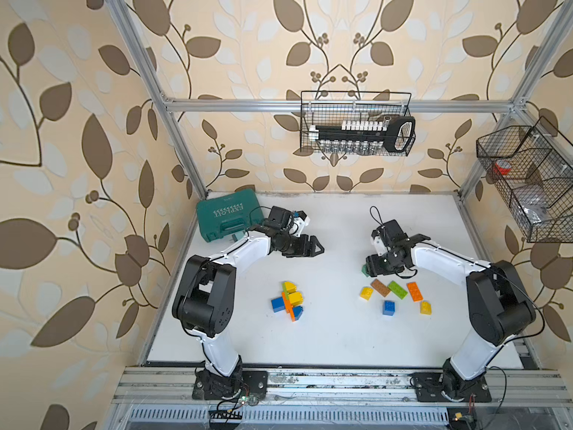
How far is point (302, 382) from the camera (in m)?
0.77
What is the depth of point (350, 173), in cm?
118.6
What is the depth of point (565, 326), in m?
0.76
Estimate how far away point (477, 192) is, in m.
1.19
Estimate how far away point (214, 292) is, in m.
0.49
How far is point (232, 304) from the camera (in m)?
0.53
